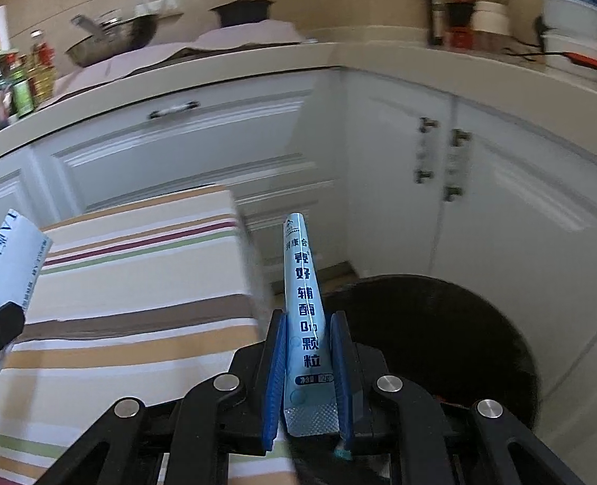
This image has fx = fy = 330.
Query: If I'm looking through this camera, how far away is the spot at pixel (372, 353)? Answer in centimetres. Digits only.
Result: 9.3
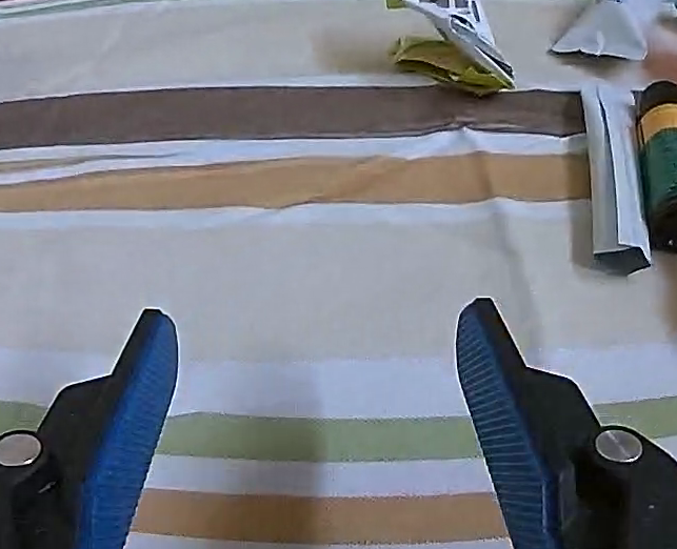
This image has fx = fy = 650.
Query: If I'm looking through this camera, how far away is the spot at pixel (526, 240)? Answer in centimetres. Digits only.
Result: 19.2
